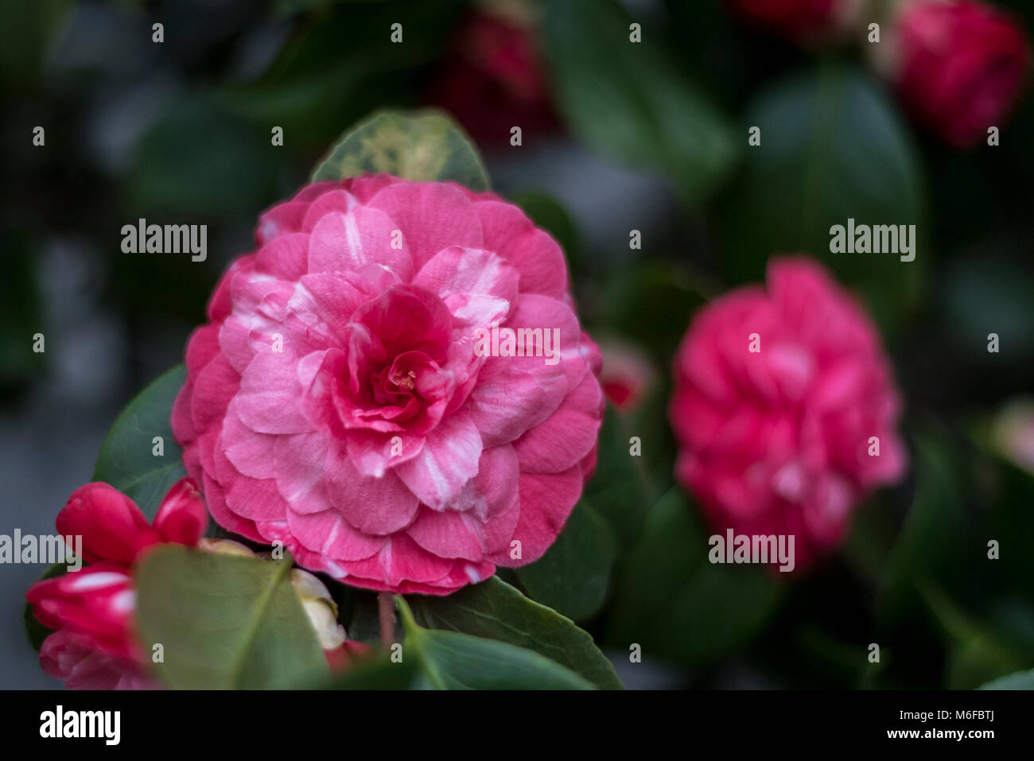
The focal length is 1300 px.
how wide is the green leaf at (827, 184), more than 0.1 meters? No.
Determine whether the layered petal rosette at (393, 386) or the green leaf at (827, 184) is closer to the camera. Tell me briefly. Closer: the layered petal rosette
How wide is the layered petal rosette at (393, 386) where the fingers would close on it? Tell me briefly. Somewhere near 0.075 meters.
